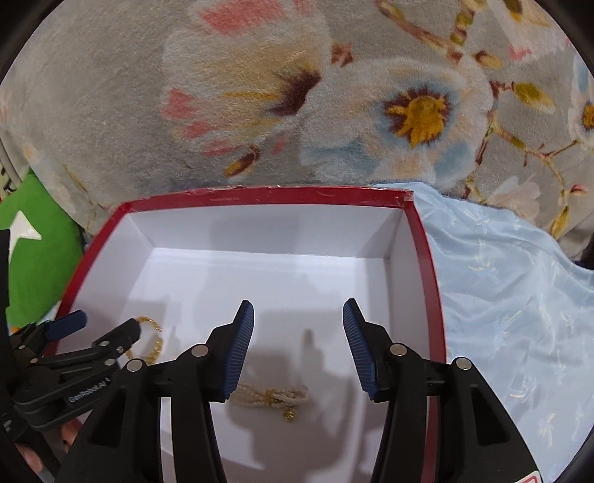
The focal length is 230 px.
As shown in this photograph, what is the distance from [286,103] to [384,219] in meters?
0.137

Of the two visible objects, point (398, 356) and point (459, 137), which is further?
point (459, 137)

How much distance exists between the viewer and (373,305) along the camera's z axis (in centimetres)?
20.3

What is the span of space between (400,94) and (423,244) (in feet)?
0.452

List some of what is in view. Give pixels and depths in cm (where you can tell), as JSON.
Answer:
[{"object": "bangle", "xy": [152, 340]}, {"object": "box floor", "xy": [272, 285], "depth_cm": 23.0}, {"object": "gold charm", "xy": [289, 414], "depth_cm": 15.0}, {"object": "light blue satin cloth", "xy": [512, 297]}]

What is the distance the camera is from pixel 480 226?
0.228 m

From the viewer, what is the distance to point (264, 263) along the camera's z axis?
9.64 inches

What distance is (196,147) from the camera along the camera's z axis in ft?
0.725

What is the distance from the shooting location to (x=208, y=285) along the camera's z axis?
9.40 inches

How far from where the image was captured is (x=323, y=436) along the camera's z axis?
0.135 m

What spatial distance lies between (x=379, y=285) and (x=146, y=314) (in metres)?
0.264

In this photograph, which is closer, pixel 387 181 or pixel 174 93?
pixel 174 93

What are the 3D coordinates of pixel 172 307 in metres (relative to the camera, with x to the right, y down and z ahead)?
(-0.143, 0.065, 0.228)

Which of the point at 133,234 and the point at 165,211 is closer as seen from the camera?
the point at 165,211

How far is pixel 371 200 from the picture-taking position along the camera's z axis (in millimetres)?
178

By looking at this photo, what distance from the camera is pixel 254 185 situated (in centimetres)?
26.8

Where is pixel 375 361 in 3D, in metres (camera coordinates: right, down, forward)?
(0.027, 0.039, 0.071)

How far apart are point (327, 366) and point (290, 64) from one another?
0.256m
